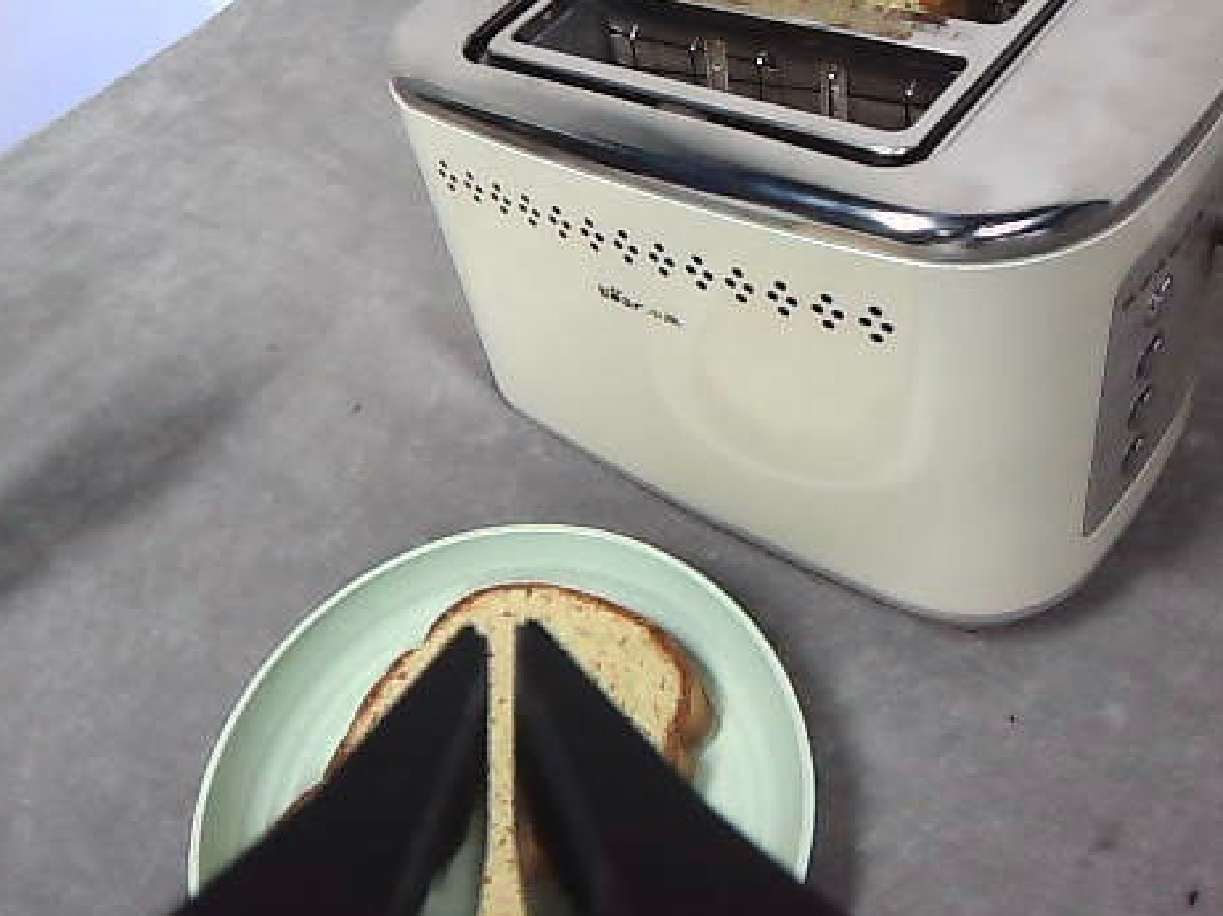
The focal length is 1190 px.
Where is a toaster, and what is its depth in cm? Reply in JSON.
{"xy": [853, 276], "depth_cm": 30.3}
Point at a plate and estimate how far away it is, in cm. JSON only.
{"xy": [289, 721], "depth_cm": 43.7}
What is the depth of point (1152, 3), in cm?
31.6
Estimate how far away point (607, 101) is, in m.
0.347
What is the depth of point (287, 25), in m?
0.853
